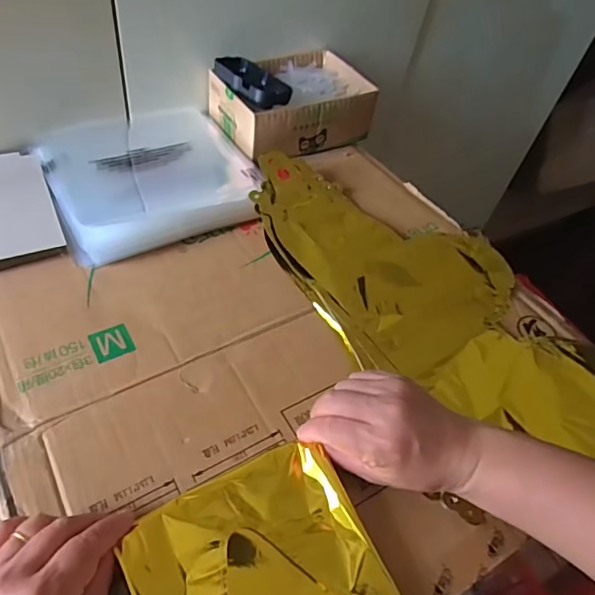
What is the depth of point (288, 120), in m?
0.612
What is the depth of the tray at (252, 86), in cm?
60.0
